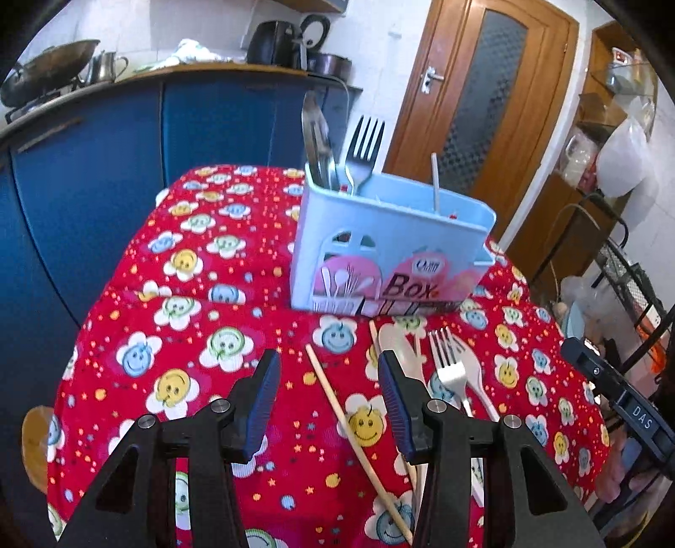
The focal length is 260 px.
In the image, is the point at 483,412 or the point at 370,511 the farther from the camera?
the point at 483,412

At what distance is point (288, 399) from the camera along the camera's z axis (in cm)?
16.3

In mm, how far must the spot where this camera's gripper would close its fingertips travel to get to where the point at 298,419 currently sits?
61

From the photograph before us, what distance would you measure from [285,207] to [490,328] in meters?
0.30

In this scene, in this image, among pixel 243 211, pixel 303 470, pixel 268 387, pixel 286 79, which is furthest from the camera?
pixel 286 79

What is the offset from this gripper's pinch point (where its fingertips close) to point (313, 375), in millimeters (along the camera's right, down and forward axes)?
(-13, 27, 48)

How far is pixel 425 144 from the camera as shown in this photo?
49.90 inches

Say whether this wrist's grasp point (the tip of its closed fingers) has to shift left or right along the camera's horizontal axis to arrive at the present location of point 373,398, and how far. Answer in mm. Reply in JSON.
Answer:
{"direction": "right", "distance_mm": 30}

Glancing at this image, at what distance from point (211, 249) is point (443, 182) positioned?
1497 millimetres

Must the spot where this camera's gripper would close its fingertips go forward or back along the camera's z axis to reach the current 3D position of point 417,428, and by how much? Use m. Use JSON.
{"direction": "back", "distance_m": 0.062}

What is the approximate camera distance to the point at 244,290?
0.790ft

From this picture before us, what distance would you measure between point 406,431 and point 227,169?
18.75 inches

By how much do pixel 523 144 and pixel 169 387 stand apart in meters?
1.71

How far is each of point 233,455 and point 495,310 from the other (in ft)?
1.03

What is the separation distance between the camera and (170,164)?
20.59 inches

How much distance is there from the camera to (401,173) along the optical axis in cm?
143.5

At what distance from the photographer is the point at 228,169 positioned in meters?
0.41

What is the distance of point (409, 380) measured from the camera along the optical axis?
9.2 centimetres

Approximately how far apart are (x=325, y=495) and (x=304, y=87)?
118.4 centimetres

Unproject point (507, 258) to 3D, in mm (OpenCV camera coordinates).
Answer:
(318, -55, 393)

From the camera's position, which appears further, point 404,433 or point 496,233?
point 496,233

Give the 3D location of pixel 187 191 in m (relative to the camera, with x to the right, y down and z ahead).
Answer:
(-0.212, -0.144, 0.322)

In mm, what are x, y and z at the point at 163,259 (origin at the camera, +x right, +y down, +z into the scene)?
(-172, -30, 225)

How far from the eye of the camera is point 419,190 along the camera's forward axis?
21.9 centimetres

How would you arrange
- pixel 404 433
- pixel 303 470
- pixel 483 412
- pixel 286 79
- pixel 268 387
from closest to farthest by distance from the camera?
1. pixel 404 433
2. pixel 268 387
3. pixel 303 470
4. pixel 483 412
5. pixel 286 79

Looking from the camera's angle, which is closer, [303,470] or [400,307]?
[303,470]

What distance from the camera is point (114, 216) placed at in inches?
17.21
